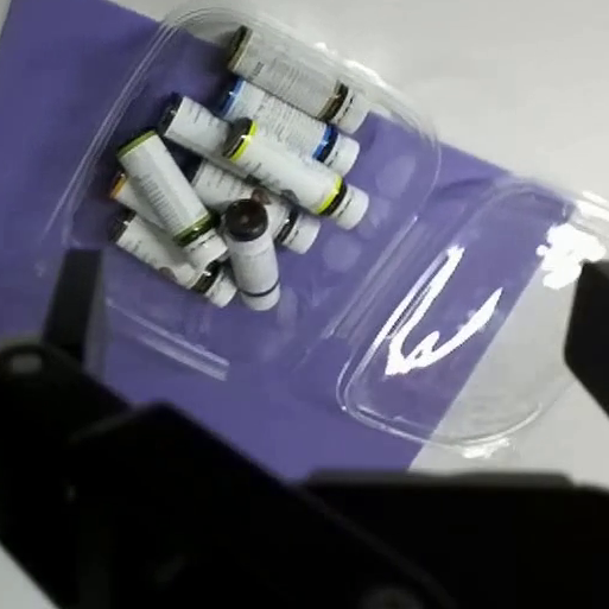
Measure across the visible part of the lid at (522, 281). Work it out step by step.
Physical size ≈ 18.8 cm
Opposite edges: (394, 432), (594, 197)
Apparent size = √((594 - 394)² + (432 - 197)²) = 309 px
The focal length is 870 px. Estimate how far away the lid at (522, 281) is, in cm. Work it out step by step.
Depth = focal length · physical size / apparent size = 870 · 18.8 / 309 = 52.9 cm
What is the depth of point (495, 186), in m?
0.483
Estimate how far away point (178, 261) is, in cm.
49.0
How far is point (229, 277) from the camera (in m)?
0.500
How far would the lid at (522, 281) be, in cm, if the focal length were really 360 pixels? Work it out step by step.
Depth = focal length · physical size / apparent size = 360 · 18.8 / 309 = 21.9 cm
